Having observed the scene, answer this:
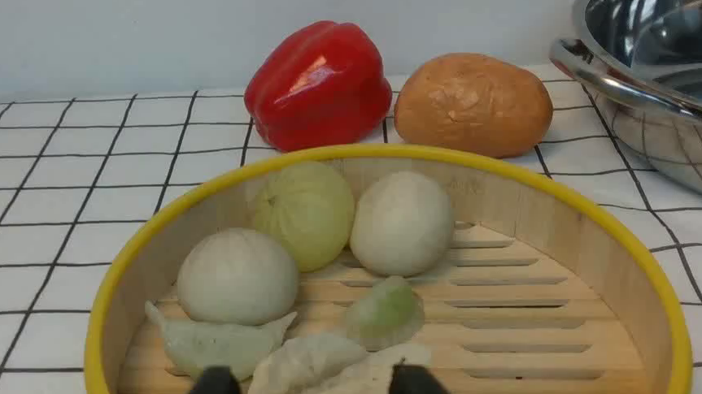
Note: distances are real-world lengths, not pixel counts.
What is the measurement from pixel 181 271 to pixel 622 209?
0.796ft

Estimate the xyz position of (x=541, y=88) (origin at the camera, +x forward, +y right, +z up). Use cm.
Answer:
(44.7, 11.1, 6.4)

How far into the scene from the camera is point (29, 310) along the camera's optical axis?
354mm

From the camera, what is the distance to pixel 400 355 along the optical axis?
29.8cm

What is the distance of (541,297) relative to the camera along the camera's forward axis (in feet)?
1.108

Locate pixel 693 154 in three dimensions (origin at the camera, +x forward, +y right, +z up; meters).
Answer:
(0.392, 0.174, 0.021)

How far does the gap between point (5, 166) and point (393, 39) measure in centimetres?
28.6

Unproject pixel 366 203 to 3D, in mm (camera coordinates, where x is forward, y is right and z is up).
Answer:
(356, 7, -3)

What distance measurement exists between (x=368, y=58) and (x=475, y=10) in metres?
0.133

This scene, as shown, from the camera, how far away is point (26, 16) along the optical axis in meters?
0.513

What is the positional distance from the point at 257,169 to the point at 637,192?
21.6 cm

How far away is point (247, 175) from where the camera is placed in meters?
0.364

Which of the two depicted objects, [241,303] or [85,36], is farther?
[85,36]

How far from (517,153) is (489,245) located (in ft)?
0.334

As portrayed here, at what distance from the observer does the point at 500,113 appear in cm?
43.0

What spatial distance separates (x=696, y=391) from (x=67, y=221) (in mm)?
330

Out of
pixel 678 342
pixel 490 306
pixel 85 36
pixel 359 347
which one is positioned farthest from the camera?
pixel 85 36

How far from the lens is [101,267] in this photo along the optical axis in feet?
1.250

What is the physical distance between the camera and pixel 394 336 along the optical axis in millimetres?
312

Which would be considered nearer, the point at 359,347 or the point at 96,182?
the point at 359,347

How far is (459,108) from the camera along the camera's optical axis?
43.0cm

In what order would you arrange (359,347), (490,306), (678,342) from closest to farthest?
(678,342) < (359,347) < (490,306)

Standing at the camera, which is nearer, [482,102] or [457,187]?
[457,187]
